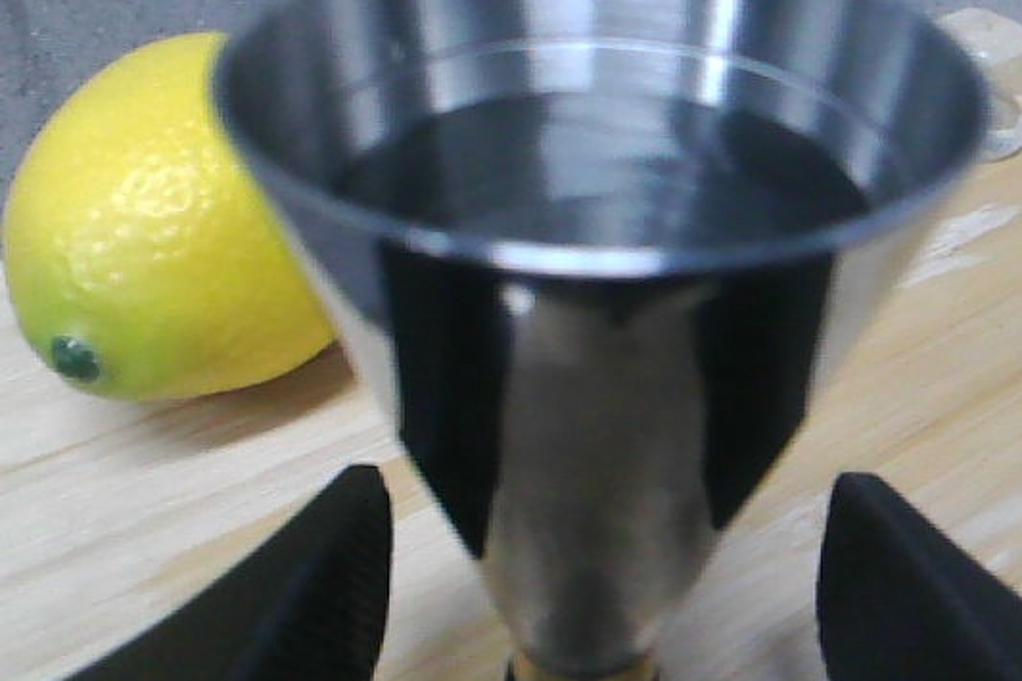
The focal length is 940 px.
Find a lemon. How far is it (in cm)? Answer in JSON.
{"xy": [160, 288], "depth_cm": 15.5}
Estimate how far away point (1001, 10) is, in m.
0.259
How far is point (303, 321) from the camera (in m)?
0.174
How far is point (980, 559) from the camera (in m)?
0.171
